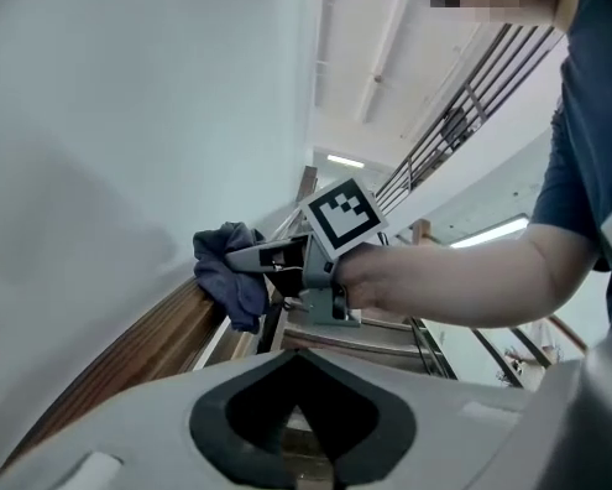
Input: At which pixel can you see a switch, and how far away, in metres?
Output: Not in view
Input: Hey, which is nearer the camera, the point at 242,335 or the handrail at 141,345?
Output: handrail at 141,345
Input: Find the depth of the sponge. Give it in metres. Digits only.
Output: Not visible
Input: Let me know the depth of the point at 435,105. Give it in metres. Digits only.
Output: 3.23
Input: The point at 378,103 and the cloth at 225,269: distance, in metres? Digits only.
Output: 5.27
Input: What's the distance to the point at 378,133 from the camera position, in metres? Digits only.
Output: 4.42
